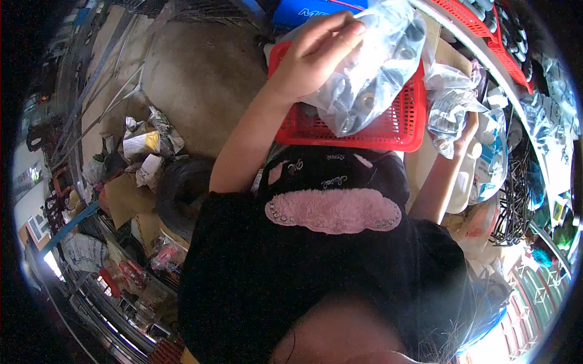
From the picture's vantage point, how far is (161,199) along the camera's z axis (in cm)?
83.7

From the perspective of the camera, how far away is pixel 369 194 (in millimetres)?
237

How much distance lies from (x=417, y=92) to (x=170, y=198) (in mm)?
1102

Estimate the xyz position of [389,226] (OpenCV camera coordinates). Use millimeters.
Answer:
(107, 54, 203)

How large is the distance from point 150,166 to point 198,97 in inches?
19.58

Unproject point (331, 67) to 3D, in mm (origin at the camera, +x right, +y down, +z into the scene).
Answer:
(28, -106, 148)

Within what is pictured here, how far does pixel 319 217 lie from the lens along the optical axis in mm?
210

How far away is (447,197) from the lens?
292 millimetres

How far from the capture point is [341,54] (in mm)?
136

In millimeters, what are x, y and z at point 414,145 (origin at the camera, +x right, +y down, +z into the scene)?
(196, -62, 275)

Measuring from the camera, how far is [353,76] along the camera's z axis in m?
0.162

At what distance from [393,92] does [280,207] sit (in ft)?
0.626

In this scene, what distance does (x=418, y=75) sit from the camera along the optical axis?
229mm

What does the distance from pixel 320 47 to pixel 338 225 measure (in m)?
0.186

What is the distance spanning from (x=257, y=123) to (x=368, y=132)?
0.219m

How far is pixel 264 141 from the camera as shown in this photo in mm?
264

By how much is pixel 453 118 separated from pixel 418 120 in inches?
2.59

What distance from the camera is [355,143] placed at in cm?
32.6
